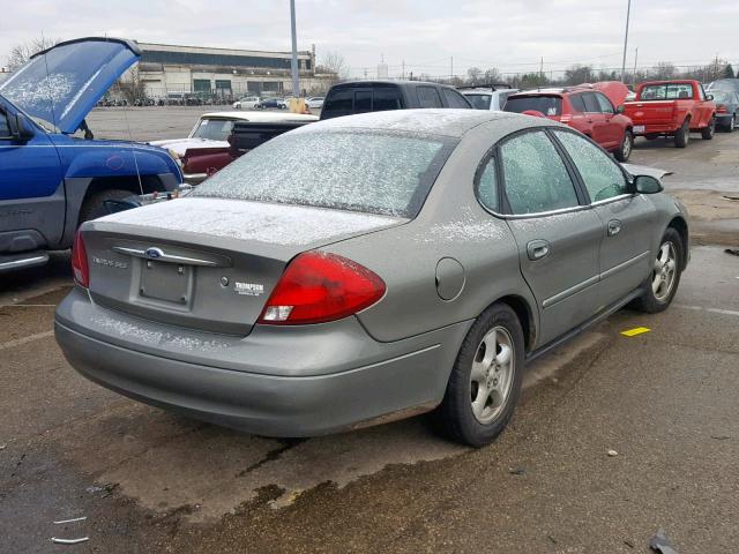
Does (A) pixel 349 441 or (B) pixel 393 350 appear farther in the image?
(A) pixel 349 441

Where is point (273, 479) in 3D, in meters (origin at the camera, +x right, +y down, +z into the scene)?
(-0.43, 0.91, 3.12)

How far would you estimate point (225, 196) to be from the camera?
3.50 m

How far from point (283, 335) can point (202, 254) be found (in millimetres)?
476

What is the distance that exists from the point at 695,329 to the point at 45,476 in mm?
4352

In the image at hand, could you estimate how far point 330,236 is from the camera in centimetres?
280

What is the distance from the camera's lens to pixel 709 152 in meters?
18.5

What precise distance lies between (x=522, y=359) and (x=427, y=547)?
1229mm

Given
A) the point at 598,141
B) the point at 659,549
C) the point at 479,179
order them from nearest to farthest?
the point at 659,549 → the point at 479,179 → the point at 598,141

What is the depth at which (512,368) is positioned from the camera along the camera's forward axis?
3477 millimetres

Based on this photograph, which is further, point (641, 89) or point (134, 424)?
point (641, 89)

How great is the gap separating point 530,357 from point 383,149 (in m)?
1.35

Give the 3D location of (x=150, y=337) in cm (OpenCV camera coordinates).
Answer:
(-91, 25, 289)

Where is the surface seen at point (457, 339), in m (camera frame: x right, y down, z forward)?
(0.39, 0.27, 3.03)

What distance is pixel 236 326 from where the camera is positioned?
8.93 feet

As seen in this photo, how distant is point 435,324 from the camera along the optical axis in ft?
9.57

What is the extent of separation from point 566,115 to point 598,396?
36.8 feet

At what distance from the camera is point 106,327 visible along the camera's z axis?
3068 mm

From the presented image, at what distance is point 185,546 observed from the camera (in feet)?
8.70

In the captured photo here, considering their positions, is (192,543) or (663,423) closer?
(192,543)

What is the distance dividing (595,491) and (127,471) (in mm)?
2103

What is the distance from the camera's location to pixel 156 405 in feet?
9.56

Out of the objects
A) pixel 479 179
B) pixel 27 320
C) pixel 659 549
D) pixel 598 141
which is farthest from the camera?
pixel 598 141
